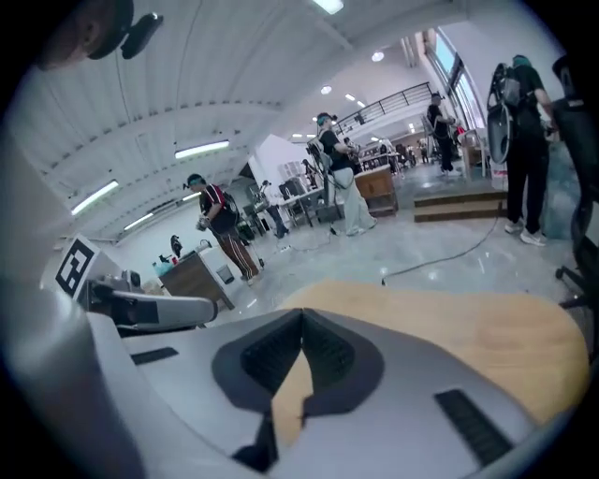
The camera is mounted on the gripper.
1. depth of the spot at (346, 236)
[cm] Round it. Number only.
212
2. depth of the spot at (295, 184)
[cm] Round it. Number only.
394
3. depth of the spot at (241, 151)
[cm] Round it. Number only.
378
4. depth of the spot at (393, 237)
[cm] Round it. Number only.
156
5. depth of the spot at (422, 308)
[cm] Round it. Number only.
31
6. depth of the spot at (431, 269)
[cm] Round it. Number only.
90
